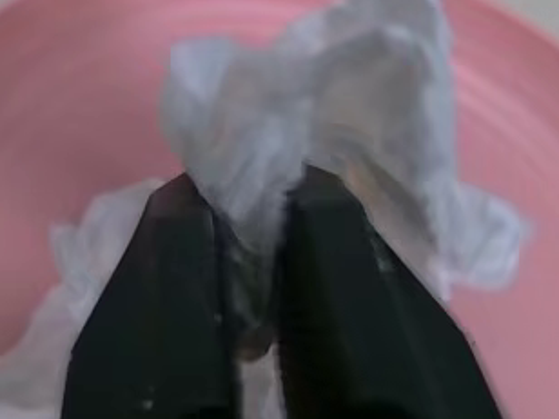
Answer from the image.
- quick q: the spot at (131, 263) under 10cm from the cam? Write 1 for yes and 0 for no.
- 1
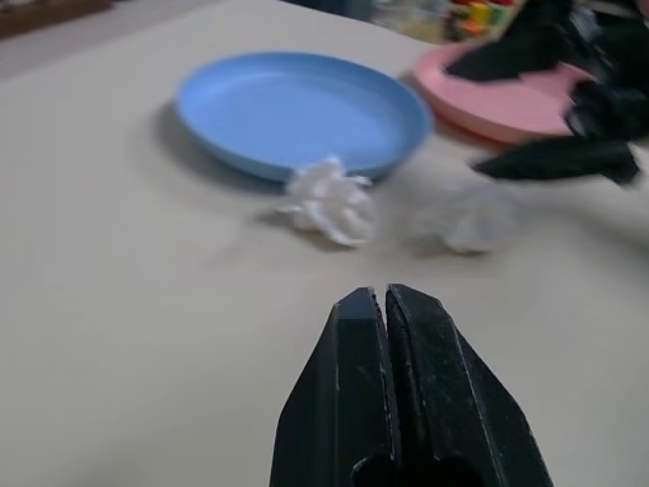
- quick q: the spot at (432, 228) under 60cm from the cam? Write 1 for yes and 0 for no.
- 1
